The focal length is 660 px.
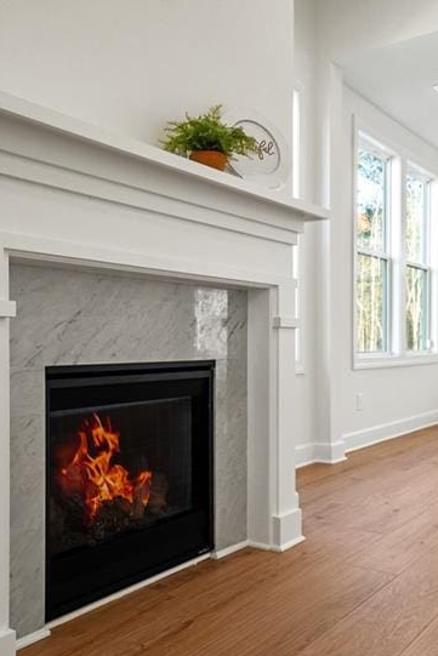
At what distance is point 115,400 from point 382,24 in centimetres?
329

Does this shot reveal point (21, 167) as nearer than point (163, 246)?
Yes

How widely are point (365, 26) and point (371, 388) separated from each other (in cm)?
249

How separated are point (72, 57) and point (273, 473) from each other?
1.53 metres

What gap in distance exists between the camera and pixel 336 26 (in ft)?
14.3

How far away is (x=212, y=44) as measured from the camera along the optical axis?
2416 mm

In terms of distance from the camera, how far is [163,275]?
2.00 m

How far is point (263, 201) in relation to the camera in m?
2.34

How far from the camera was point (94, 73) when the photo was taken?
195 centimetres

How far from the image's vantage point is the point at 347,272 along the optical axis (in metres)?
4.55

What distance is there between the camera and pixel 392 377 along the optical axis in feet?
17.5

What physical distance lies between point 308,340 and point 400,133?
2.31 metres

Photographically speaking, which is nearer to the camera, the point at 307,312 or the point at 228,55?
the point at 228,55

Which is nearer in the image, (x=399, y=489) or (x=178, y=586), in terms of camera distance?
(x=178, y=586)

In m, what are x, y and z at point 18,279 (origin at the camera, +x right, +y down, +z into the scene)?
(-0.50, -0.12, 1.66)

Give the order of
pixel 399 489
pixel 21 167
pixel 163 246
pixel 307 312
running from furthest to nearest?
pixel 307 312, pixel 399 489, pixel 163 246, pixel 21 167

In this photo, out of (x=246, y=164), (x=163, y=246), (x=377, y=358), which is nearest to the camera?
(x=163, y=246)

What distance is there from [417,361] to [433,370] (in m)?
0.51

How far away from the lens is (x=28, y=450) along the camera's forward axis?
1671 mm

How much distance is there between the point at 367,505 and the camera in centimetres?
309

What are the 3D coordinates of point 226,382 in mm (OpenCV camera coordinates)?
(27, 202, 2419)

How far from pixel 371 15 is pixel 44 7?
9.85ft

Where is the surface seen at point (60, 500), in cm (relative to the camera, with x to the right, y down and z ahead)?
(-46, 50, 188)
